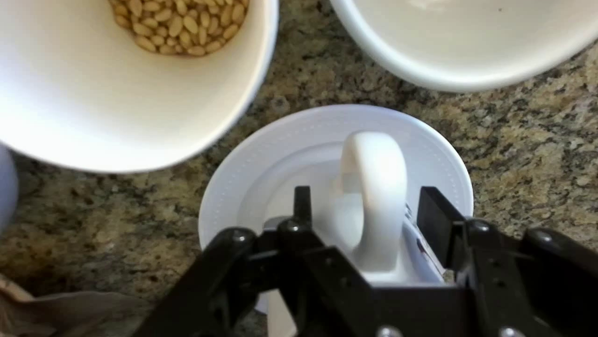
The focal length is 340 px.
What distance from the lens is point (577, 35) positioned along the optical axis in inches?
5.31

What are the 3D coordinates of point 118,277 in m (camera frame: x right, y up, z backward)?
(-0.136, -0.081, -0.255)

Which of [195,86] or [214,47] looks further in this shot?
[214,47]

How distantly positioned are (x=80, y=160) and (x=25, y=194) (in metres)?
0.169

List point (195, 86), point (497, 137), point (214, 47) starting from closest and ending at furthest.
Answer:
point (195, 86), point (214, 47), point (497, 137)

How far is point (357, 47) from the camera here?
7.35 inches

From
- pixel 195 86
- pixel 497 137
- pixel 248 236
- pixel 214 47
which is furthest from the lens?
pixel 497 137

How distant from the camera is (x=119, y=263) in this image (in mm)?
248

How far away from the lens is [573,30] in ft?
0.448

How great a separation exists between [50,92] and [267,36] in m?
0.072

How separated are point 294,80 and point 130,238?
0.515ft

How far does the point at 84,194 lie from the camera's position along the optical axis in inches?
8.59

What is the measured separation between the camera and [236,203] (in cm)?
22.2

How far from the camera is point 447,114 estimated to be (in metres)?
0.212

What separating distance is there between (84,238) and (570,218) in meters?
0.356

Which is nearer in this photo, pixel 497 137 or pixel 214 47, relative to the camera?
pixel 214 47

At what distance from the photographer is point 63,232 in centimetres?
23.2

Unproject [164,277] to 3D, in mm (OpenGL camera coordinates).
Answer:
(-103, -81, -258)

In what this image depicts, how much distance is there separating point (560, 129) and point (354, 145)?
0.533 ft

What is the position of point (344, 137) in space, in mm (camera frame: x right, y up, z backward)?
(26, 19, -206)

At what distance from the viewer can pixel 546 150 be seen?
232mm

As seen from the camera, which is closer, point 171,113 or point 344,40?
point 171,113

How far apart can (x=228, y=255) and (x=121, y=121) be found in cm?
5.5
